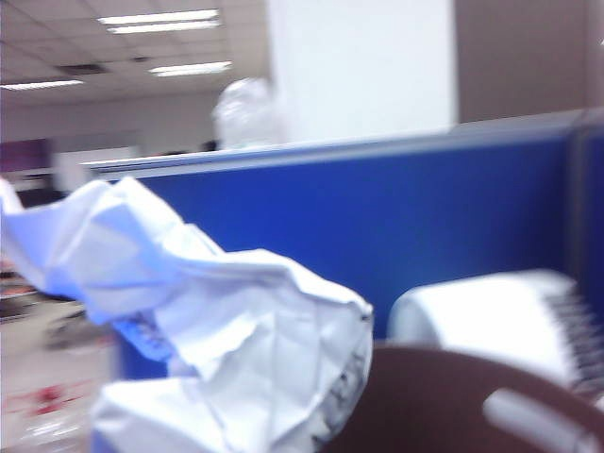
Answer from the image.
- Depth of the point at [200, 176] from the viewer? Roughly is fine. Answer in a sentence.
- The camera sees the point at [200, 176] at a depth of 48 centimeters.
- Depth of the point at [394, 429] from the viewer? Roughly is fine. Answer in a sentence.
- The camera sees the point at [394, 429] at a depth of 29 centimeters.
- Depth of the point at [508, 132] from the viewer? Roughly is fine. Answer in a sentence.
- The camera sees the point at [508, 132] at a depth of 54 centimeters.
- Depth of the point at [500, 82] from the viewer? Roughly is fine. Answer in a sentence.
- The camera sees the point at [500, 82] at a depth of 164 centimeters.
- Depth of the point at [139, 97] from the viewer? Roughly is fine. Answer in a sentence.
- The camera sees the point at [139, 97] at a depth of 479 centimeters.
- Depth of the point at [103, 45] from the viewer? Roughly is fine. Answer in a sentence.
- The camera sees the point at [103, 45] at a depth of 442 centimeters.
